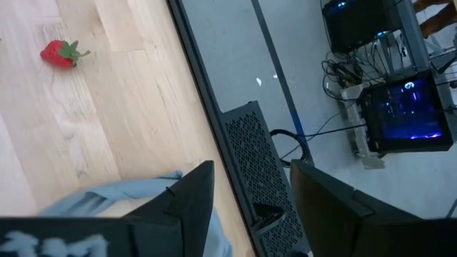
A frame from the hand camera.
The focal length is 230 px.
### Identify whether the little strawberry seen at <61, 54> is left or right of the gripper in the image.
Looks like left.

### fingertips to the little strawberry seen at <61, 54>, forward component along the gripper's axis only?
Close to 0.201 m.

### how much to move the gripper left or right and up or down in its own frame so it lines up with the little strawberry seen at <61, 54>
Move the gripper 0.218 m left and 0.044 m up.

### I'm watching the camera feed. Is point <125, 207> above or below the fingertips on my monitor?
In the 2D image, point <125, 207> is below the fingertips.

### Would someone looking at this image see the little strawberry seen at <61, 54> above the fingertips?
Yes.

